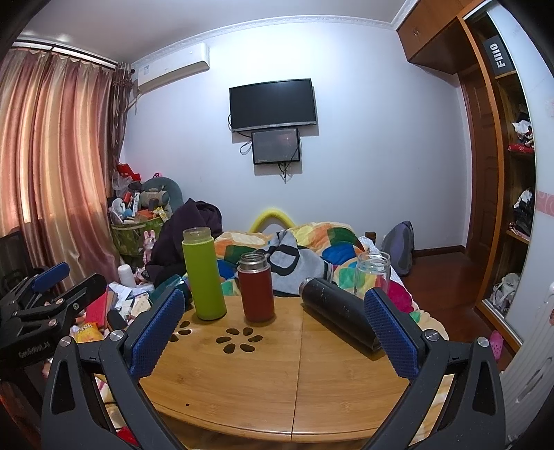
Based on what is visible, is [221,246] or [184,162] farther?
[184,162]

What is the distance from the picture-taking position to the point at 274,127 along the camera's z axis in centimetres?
170.2

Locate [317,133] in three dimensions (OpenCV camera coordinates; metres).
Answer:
(0.396, -0.837, 1.705)

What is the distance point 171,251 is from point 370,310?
115.1 cm

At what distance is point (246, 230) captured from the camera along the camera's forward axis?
203.6 cm

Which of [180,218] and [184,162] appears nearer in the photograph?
[180,218]

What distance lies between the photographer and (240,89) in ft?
5.27

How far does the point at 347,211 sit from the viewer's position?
6.090ft

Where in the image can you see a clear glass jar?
(372, 272)

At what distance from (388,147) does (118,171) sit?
8.903 ft

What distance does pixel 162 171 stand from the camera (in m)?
1.97

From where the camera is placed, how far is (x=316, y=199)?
73.57 inches

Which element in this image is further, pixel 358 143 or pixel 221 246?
pixel 358 143

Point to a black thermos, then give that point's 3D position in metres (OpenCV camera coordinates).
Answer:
(338, 317), at (0.110, 0.145, 0.323)

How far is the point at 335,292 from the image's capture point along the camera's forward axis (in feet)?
1.18

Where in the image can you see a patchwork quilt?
(312, 242)

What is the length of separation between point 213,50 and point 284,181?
63.43 inches

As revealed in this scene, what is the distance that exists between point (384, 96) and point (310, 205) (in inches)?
51.01

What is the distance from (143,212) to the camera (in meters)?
1.72

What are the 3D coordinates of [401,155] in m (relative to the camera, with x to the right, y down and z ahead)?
(1.204, -0.691, 1.641)
